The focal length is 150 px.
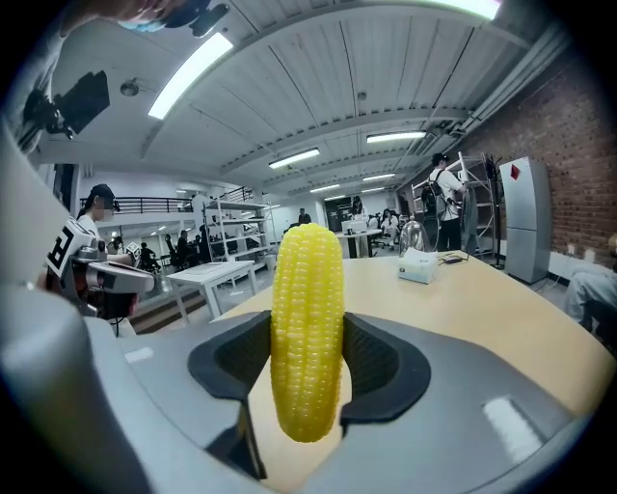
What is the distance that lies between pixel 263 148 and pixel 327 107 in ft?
5.185

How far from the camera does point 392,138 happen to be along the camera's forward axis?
2237mm

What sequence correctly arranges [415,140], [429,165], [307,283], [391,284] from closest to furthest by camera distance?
1. [307,283]
2. [391,284]
3. [415,140]
4. [429,165]

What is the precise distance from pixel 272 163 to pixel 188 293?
317.9 centimetres

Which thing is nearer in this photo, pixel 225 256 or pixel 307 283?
pixel 307 283

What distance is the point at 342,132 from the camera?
2629mm

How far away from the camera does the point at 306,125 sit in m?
2.289

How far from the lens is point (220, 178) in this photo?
11.312ft

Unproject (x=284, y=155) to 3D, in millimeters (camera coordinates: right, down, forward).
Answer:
(-599, -2128, 3320)

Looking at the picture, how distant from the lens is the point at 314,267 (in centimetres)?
8.0

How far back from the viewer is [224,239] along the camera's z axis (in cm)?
280.9

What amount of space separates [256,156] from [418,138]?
391.4cm

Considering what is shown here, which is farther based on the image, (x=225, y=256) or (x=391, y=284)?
(x=225, y=256)

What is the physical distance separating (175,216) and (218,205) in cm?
621.6

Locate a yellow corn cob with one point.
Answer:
[307, 328]

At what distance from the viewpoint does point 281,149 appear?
266.0cm

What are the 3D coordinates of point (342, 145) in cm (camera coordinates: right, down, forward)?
(84.0, -236.7, 318.0)

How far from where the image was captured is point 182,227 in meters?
6.460
